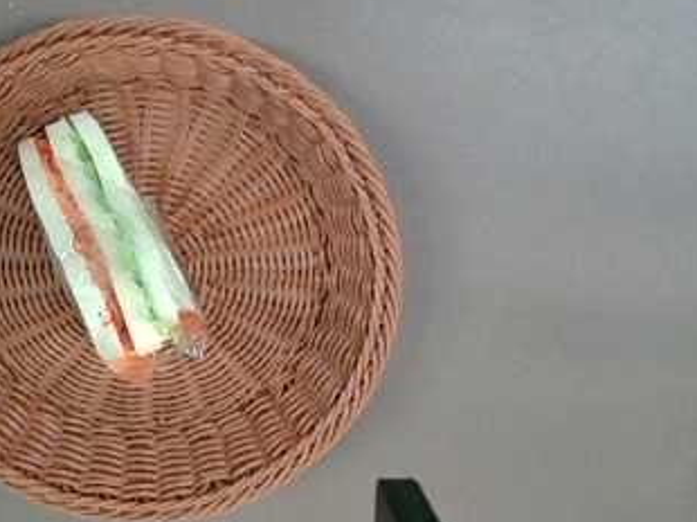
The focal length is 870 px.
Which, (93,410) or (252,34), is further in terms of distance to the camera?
(93,410)

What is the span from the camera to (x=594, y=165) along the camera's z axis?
0.548 meters

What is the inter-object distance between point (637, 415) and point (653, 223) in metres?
0.129

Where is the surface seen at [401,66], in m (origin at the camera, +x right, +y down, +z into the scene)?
(0.030, -0.115, 0.514)

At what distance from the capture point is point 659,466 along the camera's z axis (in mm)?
616

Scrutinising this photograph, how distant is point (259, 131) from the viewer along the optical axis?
19.69 inches

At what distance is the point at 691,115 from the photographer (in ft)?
1.794

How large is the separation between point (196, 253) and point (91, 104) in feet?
0.348

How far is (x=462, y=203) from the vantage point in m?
0.544

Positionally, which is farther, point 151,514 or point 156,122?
point 151,514

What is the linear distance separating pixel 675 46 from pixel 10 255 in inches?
16.32

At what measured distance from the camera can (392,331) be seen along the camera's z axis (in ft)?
1.641

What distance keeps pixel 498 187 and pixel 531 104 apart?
2.12 inches

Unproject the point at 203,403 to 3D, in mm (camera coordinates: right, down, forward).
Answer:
(-91, 88, 545)

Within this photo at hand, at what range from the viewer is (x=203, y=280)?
1.697ft

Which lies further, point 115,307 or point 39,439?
point 39,439

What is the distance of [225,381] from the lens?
543 millimetres

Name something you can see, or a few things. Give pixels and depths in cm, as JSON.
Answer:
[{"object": "basket", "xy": [277, 338], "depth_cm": 53.8}, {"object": "sandwich", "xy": [109, 244], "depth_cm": 42.4}]
